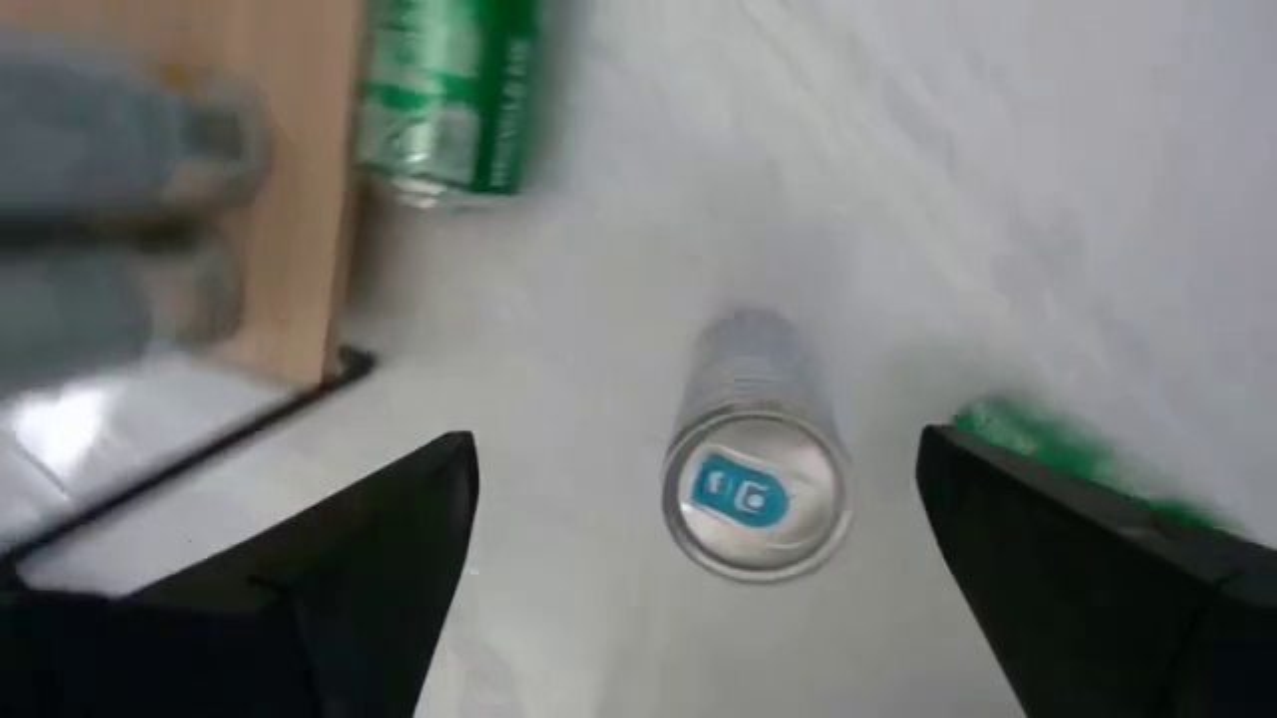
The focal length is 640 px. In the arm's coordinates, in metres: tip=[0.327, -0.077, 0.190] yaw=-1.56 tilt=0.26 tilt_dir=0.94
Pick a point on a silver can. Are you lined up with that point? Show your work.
Silver can: pixel (755, 499)
Going straight down, the gripper lands at: (741, 317)
Offset right in the image ≈ 0.011 m
Offset up in the image ≈ -0.031 m
Image right, in the arm's axes = (cos(yaw), sin(yaw)) = (cos(-1.56), sin(-1.56)) = (0.011, -1.000)
Image up, in the arm's axes = (-sin(yaw), cos(yaw)) = (1.000, 0.011)
Move = offset right × image right + offset up × image up = 0.011 × (0.011, -1.000) + (-0.031) × (1.000, 0.011) = (-0.031, -0.011) m
Goal = tip + move = (0.327, -0.077) + (-0.031, -0.011) = (0.296, -0.088) m
Length of the move = √((-0.031)² + (-0.011)²) = 0.033 m
Lined up (within 0.02 m)? 0.033 ≥ 0.02, so no
